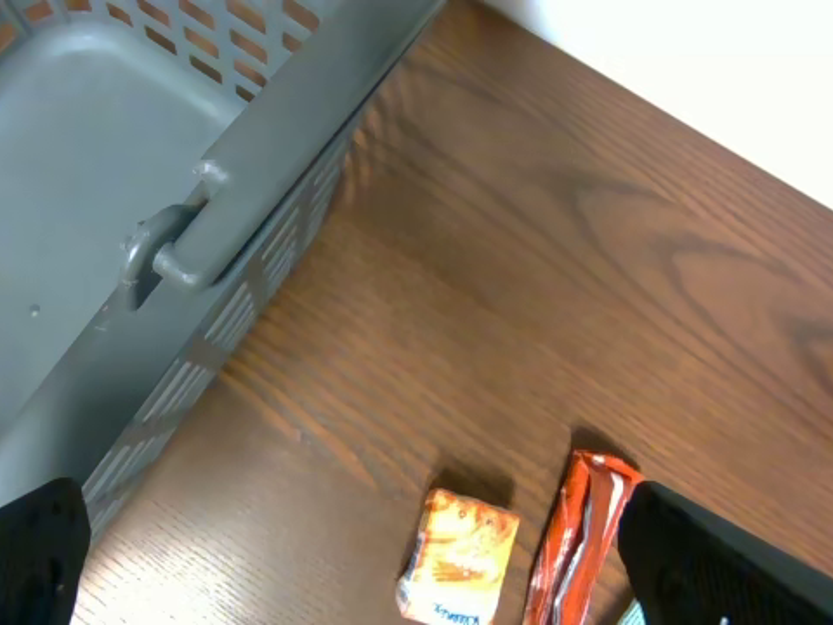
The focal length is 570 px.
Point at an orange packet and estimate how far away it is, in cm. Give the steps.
Position in the image: (452, 582)
Edges: (416, 551), (502, 578)
Span in pixels = √((502 − 416)² + (578 − 551)²) = 90 px
True span ≈ 5.2 cm
Distance = focal length × true span / span in pixels = 570 × 5.2 / 90 = 32.9 cm
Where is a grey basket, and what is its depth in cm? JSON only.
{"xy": [65, 171], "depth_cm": 33.9}
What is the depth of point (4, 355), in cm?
31.6
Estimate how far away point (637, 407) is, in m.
0.380
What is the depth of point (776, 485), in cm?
37.4
